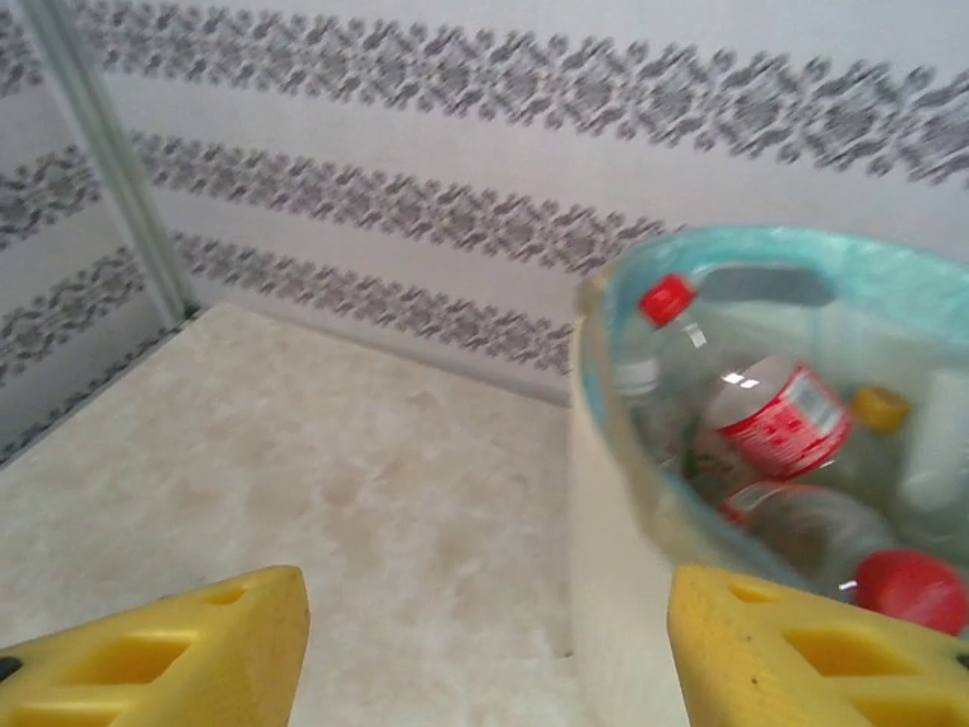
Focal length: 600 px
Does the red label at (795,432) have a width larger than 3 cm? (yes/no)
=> Yes.
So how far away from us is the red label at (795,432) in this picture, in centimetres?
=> 31.8 cm.
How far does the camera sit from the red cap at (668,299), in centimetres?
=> 33.7 cm.
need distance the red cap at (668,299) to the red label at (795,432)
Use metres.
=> 0.099 m.
